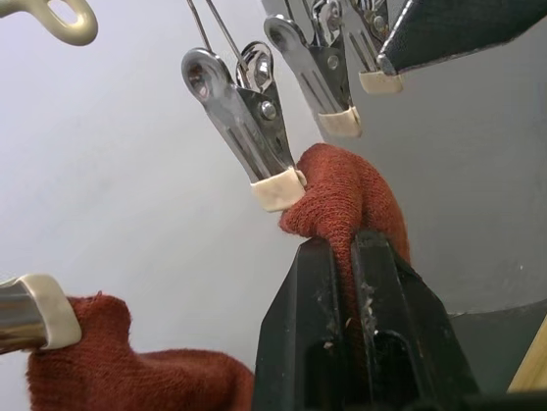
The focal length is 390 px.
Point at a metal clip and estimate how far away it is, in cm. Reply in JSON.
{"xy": [245, 111], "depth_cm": 10.2}
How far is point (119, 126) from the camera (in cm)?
68.1
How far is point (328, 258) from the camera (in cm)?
8.4
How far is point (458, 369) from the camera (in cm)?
6.1
